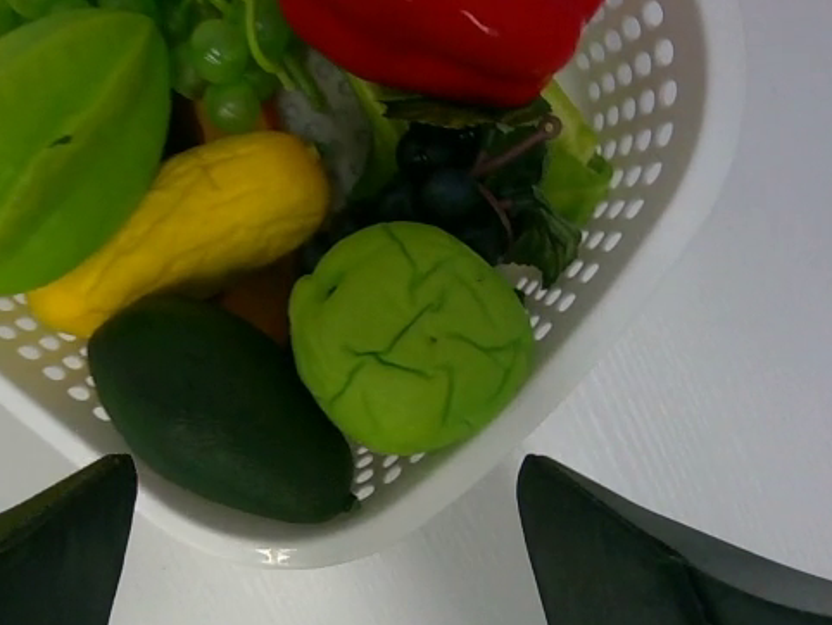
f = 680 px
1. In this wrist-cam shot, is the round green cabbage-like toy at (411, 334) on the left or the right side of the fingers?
Right
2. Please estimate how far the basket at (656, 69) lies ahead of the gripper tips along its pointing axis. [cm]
~12.5 cm
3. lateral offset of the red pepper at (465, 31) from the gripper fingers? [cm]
3.8 cm to the right
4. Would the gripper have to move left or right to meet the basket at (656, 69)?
Right
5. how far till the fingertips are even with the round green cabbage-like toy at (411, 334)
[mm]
~44 mm
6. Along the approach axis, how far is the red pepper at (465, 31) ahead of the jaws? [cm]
~10.8 cm
